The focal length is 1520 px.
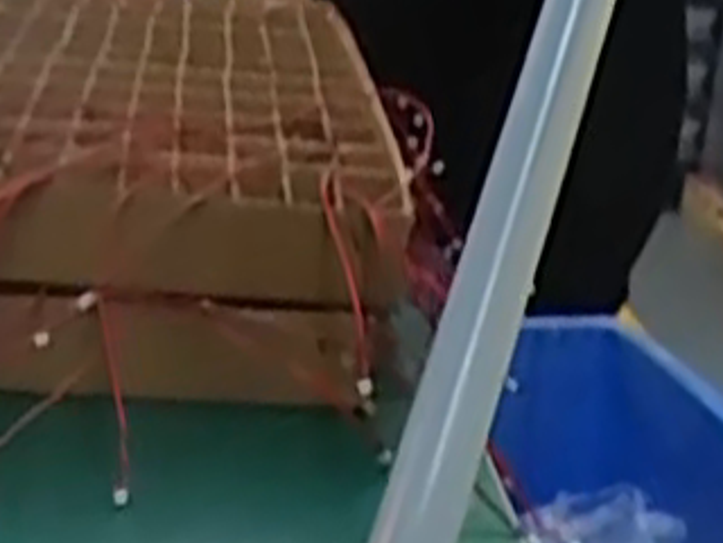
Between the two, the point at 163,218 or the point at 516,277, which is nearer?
the point at 516,277

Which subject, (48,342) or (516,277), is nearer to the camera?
(516,277)

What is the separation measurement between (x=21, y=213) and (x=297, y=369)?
5.22 inches

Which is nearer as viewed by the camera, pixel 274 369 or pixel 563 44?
pixel 563 44

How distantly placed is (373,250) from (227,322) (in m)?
0.068

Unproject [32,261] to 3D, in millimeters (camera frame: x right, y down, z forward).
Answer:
(-135, -4, 626)

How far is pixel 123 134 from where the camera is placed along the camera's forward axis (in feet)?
2.307

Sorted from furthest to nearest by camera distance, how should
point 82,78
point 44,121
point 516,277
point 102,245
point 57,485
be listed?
point 82,78
point 44,121
point 102,245
point 57,485
point 516,277

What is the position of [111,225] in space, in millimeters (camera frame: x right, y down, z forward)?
(-103, -19, 627)

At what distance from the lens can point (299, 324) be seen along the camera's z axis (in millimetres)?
648

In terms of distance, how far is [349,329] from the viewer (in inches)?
25.66

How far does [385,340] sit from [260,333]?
0.056 metres

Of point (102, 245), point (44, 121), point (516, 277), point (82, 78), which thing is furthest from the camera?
point (82, 78)

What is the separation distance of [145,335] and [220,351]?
34 millimetres

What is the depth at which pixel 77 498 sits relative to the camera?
57.4cm

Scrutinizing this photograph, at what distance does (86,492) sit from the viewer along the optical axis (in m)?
0.579

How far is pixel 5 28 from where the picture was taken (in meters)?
0.861

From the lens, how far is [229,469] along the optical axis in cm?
62.9

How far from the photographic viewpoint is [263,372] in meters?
0.648

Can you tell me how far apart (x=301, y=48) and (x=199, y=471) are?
0.381 meters

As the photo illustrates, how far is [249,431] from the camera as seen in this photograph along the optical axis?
0.651 meters

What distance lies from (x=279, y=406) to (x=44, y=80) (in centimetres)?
24.4

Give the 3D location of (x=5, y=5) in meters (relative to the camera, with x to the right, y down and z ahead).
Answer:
(-0.209, -0.156, 0.886)
